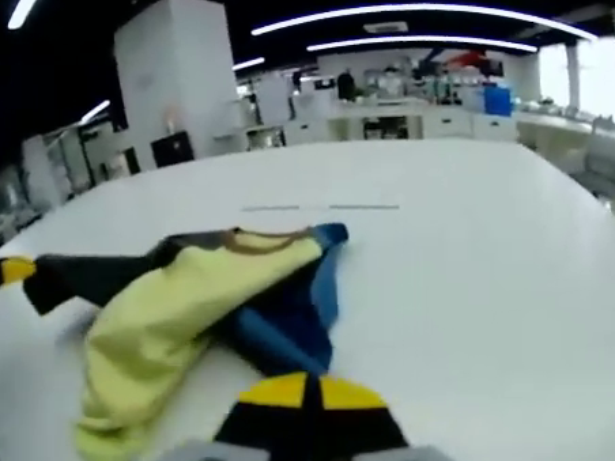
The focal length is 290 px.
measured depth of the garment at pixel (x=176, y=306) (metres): 0.2
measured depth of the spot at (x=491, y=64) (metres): 3.6
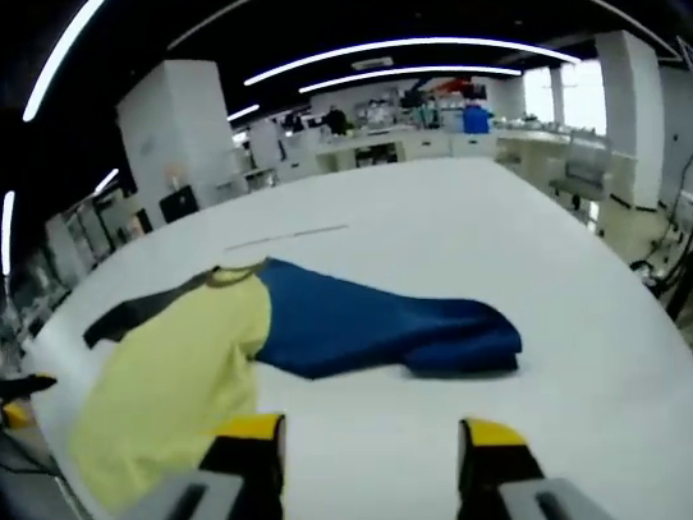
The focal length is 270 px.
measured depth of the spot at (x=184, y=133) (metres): 2.3
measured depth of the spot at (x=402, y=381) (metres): 0.2
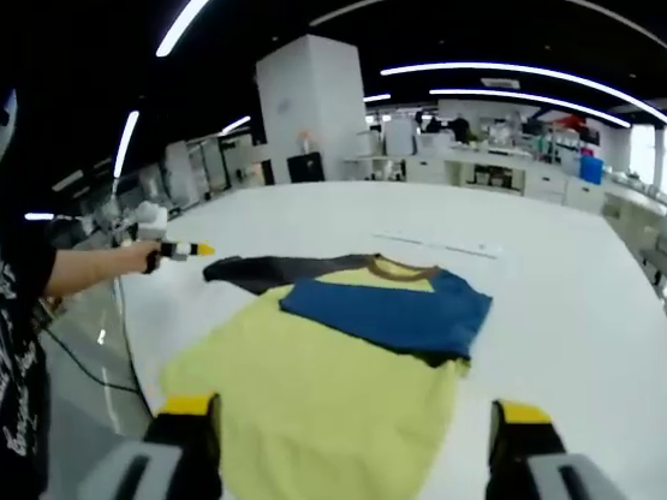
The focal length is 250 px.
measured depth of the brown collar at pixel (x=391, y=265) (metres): 0.5
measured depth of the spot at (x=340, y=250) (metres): 0.6
